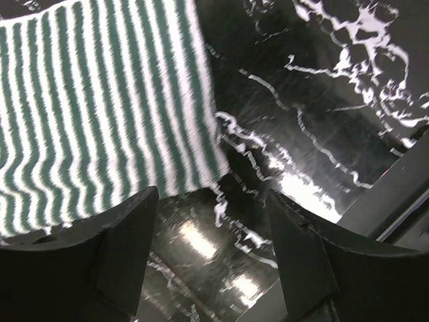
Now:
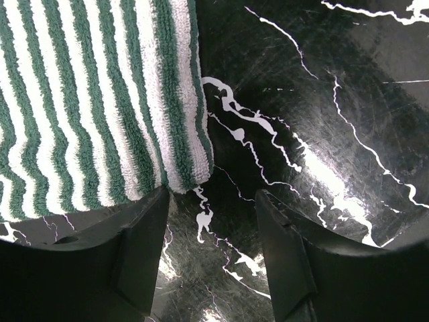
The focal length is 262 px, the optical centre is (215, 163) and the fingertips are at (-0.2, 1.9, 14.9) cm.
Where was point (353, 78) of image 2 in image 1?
[308, 108]
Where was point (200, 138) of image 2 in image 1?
[218, 148]
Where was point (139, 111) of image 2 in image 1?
[177, 135]
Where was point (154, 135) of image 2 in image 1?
[189, 148]
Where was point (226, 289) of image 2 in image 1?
[239, 261]
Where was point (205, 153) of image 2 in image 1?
[223, 158]
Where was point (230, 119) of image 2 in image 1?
[233, 139]
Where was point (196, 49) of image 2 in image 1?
[213, 95]
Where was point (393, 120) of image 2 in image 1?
[337, 132]
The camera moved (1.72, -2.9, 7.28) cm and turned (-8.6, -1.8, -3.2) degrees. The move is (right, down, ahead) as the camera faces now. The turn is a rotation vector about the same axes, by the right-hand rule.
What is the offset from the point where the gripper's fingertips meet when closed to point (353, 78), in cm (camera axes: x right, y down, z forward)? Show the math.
Same point in image 1: (308, 108)
Lens distortion: small
Without the rotation = (308, 108) rotated by (8.6, 1.8, 3.2) degrees = (326, 70)
Shift in x = 326 - 353 = -27 px
Pixels from centre = 326 - 215 = 111 px
Depth = (focal length × move right - pixels from centre × move ahead) / shift = (262 × 1.72 - 111 × 7.28) / (-27) = (450.64 - 808.08) / (-27) = -357.44 / (-27) = 13.2 cm
Right of the camera = (x - centre x) × depth / focal length = (353 - 215) × 13.2 / 262 = 7.0 cm
Down from the camera = (y - centre y) × depth / focal length = (78 - 163) × 13.2 / 262 = -4.3 cm
Offset = (right, down, depth) - fingertips = (7.0, -4.3, 13.2) - (-0.2, 1.9, 14.9) = (7.2, -6.2, -1.7) cm
Between the fingers? no
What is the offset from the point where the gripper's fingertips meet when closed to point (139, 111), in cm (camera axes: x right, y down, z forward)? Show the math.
Same point in image 1: (177, 135)
Lens distortion: small
Without the rotation = (177, 135) rotated by (8.6, 1.8, 3.2) degrees = (187, 93)
Shift in x = 187 - 139 = 48 px
Pixels from centre = 187 - 215 = -28 px
Depth = (focal length × move right - pixels from centre × move ahead) / shift = (262 × 1.72 - (-28) × 7.28) / 48 = (450.64 - (-203.84)) / 48 = 654.48 / 48 = 13.6 cm
Right of the camera = (x - centre x) × depth / focal length = (139 - 215) × 13.6 / 262 = -3.9 cm
Down from the camera = (y - centre y) × depth / focal length = (111 - 163) × 13.6 / 262 = -2.7 cm
Offset = (right, down, depth) - fingertips = (-3.9, -2.7, 13.6) - (-0.2, 1.9, 14.9) = (-3.7, -4.6, -1.3) cm
Between the fingers? no
